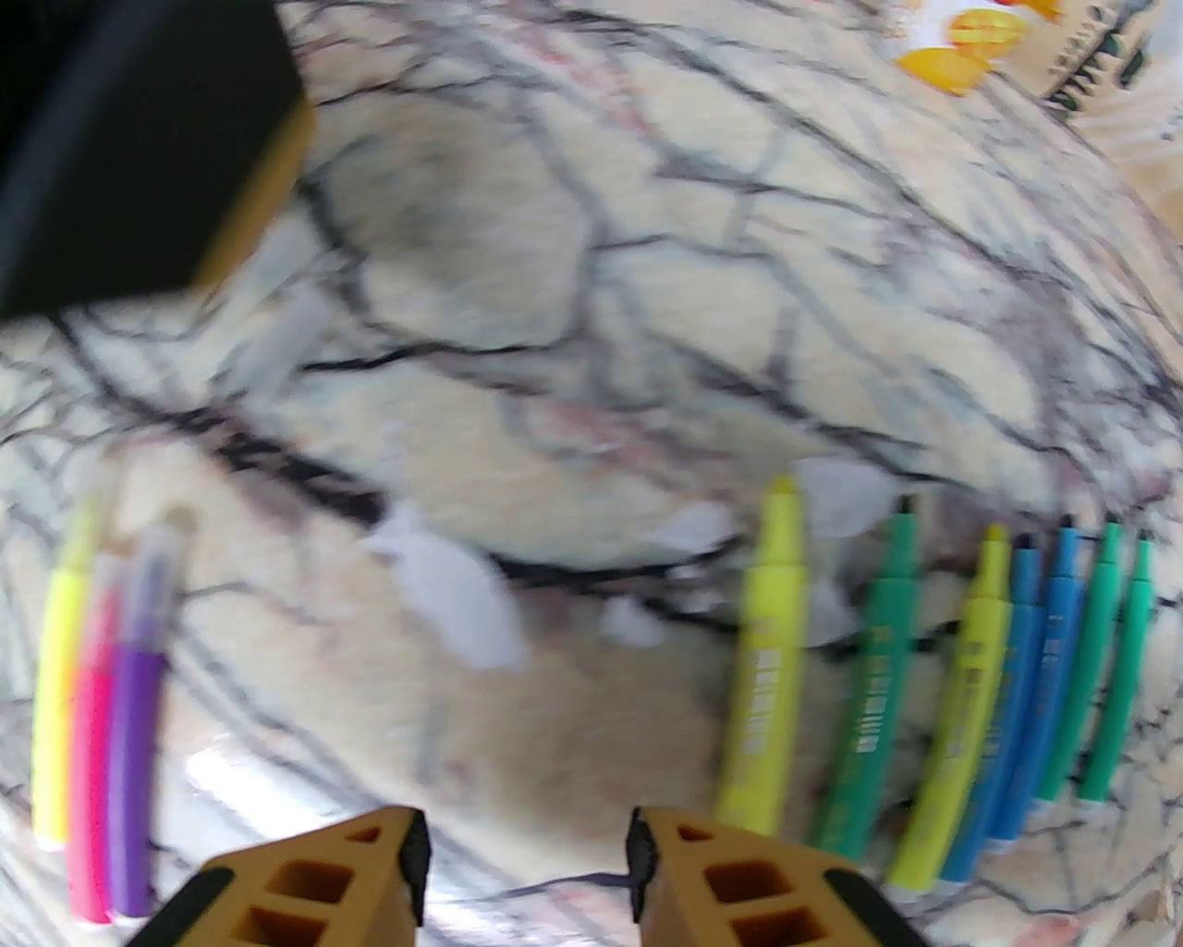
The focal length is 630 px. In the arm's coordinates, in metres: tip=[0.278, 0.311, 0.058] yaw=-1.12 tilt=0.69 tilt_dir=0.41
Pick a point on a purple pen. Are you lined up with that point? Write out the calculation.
Purple pen: at (141, 643)
Where the gripper would land if lowered vertically: (535, 722)
Offset right in the image: about -0.107 m
Offset up in the image: about 0.015 m
Image right, in the arm's axes = (cos(yaw), sin(yaw)) = (cos(-1.12), sin(-1.12)) = (0.436, -0.900)
Image up, in the arm's axes = (-sin(yaw), cos(yaw)) = (0.900, 0.436)
Move = offset right * image right + offset up * image up = -0.107 * (0.436, -0.900) + 0.015 * (0.900, 0.436) = (-0.033, 0.103) m
New position = tip + move = (0.278, 0.311) + (-0.033, 0.103) = (0.245, 0.414) m
Distance to move = sqrt((-0.033)^2 + 0.103^2) = 0.108 m
Lined up (within 0.02 m)? 0.108 >= 0.02, so no
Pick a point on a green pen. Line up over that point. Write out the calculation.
Green pen: at (847, 817)
Where the gripper would land if lowered vertically: (535, 722)
Offset right in the image: about 0.085 m
Offset up in the image: about -0.033 m
Image right, in the arm's axes = (cos(yaw), sin(yaw)) = (cos(-1.12), sin(-1.12)) = (0.436, -0.900)
Image up, in the arm's axes = (-sin(yaw), cos(yaw)) = (0.900, 0.436)
Move = offset right * image right + offset up * image up = 0.085 * (0.436, -0.900) + (-0.033) * (0.900, 0.436) = (0.007, -0.091) m
New position = tip + move = (0.278, 0.311) + (0.007, -0.091) = (0.285, 0.220) m
Distance to move = sqrt(0.007^2 + (-0.091)^2) = 0.091 m
Lined up already (within 0.02 m)? 0.091 >= 0.02, so no
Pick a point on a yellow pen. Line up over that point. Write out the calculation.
Yellow pen: at (762, 728)
Where the gripper would land if lowered vertically: (535, 722)
Offset right in the image: about 0.056 m
Offset up in the image: about -0.003 m
Image right, in the arm's axes = (cos(yaw), sin(yaw)) = (cos(-1.12), sin(-1.12)) = (0.436, -0.900)
Image up, in the arm's axes = (-sin(yaw), cos(yaw)) = (0.900, 0.436)
Move = offset right * image right + offset up * image up = 0.056 * (0.436, -0.900) + (-0.003) * (0.900, 0.436) = (0.022, -0.052) m
New position = tip + move = (0.278, 0.311) + (0.022, -0.052) = (0.300, 0.259) m
Distance to move = sqrt(0.022^2 + (-0.052)^2) = 0.056 m
Lined up already (within 0.02 m)? 0.056 >= 0.02, so no
